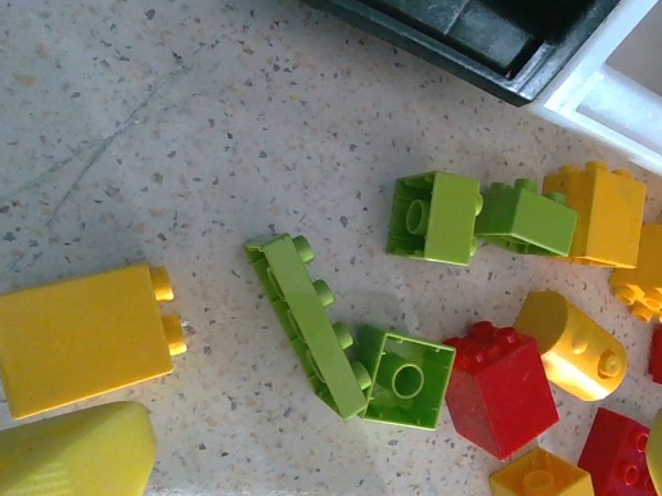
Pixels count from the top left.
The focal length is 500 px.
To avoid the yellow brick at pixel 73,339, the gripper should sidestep right.
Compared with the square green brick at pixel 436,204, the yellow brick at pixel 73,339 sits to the left in the photo.
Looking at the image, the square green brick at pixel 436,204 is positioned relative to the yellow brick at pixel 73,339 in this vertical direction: up.
